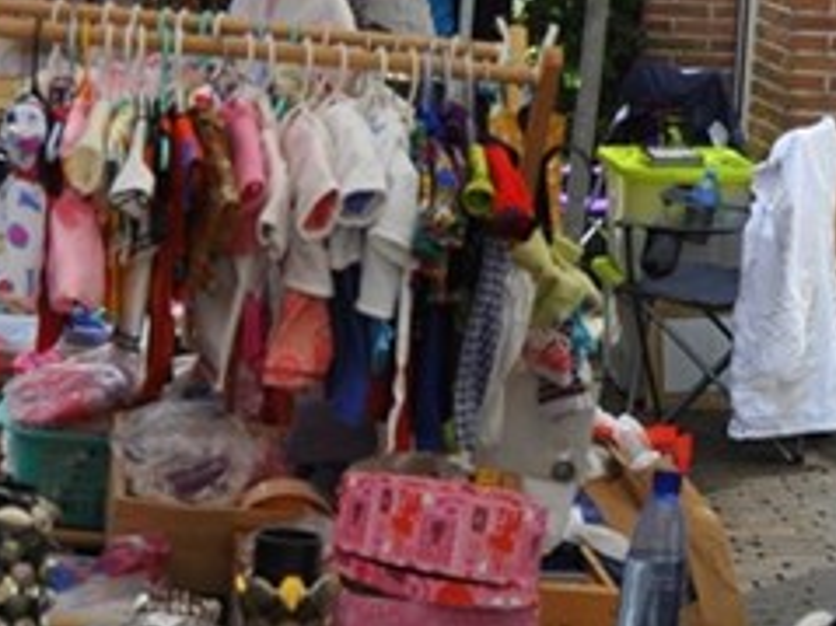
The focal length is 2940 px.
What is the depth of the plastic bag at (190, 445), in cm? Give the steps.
Opposite edges: (112, 451), (268, 451)
Physical size ≈ 24.3 cm
Size in pixels = 268 - 112 = 156 px
Depth = focal length × physical size / size in pixels = 2940 × 24.3 / 156 = 458.0 cm
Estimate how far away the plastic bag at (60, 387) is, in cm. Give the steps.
Opposite edges: (2, 398), (138, 383)
Physical size ≈ 22.0 cm
Size in pixels = √((138 - 2)² + (398 - 383)²) = 137 px
Depth = focal length × physical size / size in pixels = 2940 × 22.0 / 137 = 472.1 cm
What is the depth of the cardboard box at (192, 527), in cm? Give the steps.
Opposite edges: (112, 461), (301, 516)
Physical size ≈ 28.9 cm
Size in pixels = √((301 - 112)² + (516 - 461)²) = 197 px
Depth = focal length × physical size / size in pixels = 2940 × 28.9 / 197 = 431.3 cm
